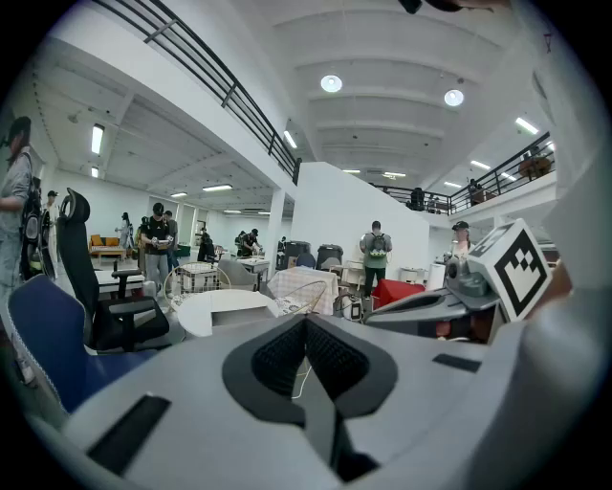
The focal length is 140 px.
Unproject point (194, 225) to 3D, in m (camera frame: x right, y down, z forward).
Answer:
(-4.896, -0.855, 5.346)

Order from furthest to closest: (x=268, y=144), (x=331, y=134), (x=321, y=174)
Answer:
1. (x=331, y=134)
2. (x=321, y=174)
3. (x=268, y=144)

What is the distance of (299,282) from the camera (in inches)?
61.29

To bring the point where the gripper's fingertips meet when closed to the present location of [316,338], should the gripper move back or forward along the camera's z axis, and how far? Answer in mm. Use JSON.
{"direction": "back", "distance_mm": 23}

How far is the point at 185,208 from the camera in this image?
520.4 centimetres

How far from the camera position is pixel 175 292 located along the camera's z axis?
2137mm

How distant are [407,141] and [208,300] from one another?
7568mm

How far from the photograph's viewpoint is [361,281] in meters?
3.555

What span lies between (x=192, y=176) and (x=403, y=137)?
761.6 cm

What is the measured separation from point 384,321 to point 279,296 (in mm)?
1623

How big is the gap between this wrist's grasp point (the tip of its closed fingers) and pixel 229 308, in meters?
0.534

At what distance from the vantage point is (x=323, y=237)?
4.037 meters

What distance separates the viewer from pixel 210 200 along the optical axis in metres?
5.458

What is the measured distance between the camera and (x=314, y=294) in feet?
4.866

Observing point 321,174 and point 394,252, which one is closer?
point 394,252

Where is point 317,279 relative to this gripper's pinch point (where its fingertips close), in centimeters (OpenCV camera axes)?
(11.2, 32.5, 141.5)

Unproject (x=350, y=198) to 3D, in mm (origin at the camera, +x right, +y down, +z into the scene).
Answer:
(1242, -1322, 3906)

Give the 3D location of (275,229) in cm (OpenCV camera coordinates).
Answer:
(-77.6, -39.5, 355.6)

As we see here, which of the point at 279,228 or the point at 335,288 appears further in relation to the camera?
the point at 279,228

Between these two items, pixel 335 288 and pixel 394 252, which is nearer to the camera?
pixel 335 288

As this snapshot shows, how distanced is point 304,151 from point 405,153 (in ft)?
15.565

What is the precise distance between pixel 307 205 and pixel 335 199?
83.5 centimetres

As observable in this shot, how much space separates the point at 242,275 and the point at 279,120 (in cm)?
444.4

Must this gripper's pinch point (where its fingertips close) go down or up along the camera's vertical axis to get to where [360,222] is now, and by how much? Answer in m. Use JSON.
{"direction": "up", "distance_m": 0.672}

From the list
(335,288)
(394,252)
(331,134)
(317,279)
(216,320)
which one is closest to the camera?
(216,320)

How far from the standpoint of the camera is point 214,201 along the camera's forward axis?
551.2 centimetres

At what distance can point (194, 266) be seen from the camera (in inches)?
71.96
